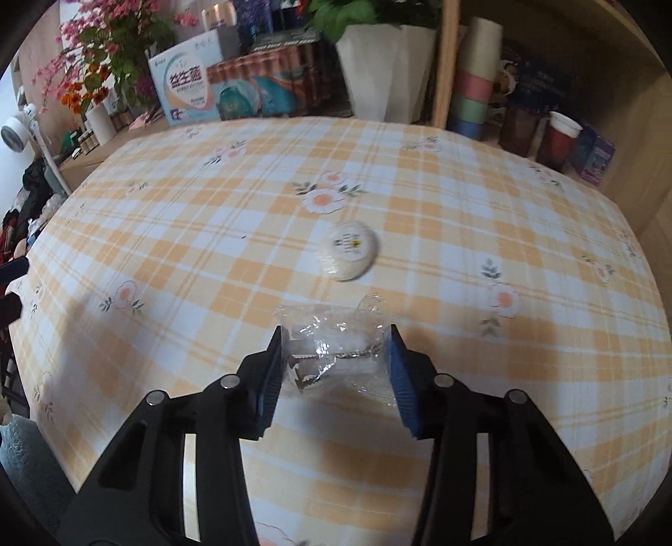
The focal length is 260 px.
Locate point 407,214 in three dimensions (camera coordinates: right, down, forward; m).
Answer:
(0.063, -0.048, 0.220)

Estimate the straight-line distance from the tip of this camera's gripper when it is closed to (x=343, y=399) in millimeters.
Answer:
37

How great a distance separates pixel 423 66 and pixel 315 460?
48.9 cm

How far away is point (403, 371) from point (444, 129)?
384 mm

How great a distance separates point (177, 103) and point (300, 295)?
27.47 inches

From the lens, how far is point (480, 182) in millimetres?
255

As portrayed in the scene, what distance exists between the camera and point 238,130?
365 millimetres

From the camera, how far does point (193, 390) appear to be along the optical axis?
0.134 metres

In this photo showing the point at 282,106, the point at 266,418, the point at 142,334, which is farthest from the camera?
the point at 282,106

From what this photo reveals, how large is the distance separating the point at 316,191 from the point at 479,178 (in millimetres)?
192

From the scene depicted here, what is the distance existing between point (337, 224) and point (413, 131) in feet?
0.761

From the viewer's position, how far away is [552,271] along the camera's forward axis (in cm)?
17.7

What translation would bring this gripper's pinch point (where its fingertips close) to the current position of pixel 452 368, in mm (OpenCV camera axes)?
(70, 24, 10)

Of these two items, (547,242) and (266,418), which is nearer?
(266,418)

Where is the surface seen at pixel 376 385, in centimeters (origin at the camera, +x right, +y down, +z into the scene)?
(2.3, 6.6, 13.7)

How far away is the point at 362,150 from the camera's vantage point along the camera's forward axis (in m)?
0.293

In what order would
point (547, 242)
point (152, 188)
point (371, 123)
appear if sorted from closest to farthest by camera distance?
1. point (547, 242)
2. point (152, 188)
3. point (371, 123)

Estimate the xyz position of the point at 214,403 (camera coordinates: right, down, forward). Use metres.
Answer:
(-0.036, 0.040, 0.064)

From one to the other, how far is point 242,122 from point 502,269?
0.457 meters

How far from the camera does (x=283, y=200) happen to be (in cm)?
23.9

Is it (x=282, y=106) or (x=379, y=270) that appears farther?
(x=282, y=106)

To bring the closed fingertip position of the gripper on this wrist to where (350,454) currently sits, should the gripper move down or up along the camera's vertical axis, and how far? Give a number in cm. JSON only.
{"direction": "down", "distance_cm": 6.3}

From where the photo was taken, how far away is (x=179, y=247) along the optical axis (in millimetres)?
209

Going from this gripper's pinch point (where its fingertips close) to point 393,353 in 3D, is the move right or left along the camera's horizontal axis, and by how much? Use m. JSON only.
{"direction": "right", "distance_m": 0.022}

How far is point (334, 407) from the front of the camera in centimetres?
13.0

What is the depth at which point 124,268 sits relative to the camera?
0.650 feet

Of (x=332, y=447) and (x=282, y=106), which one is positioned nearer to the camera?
(x=332, y=447)
